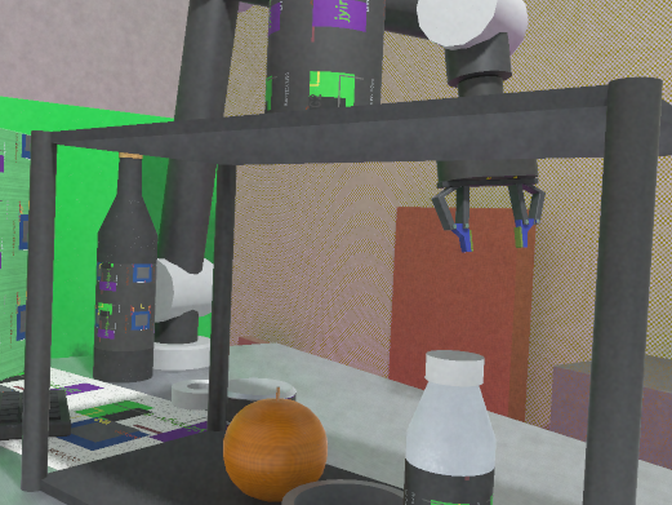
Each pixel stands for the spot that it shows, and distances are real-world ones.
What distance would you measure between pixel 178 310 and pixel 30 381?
44.0cm

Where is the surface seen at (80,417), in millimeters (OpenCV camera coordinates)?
(-264, 171, 727)

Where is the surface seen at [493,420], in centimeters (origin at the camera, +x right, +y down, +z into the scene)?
(17.7, 18.8, 80.3)

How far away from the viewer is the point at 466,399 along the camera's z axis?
0.363 meters

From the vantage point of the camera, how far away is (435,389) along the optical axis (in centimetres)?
36.8

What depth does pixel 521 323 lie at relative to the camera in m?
2.878

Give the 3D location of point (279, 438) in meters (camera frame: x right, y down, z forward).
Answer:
(-0.040, 0.129, 0.492)

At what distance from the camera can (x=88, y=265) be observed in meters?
1.257

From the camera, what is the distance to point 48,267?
20.78 inches

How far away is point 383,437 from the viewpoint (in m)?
0.718

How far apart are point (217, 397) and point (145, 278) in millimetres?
273

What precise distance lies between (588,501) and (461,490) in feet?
0.300

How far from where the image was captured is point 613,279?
267mm

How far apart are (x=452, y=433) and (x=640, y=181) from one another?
0.522 ft

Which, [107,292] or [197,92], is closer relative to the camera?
[107,292]

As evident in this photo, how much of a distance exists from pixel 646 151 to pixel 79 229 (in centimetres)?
113.4

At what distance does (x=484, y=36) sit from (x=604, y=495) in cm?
54.7

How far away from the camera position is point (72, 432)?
679mm

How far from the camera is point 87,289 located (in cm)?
125.9
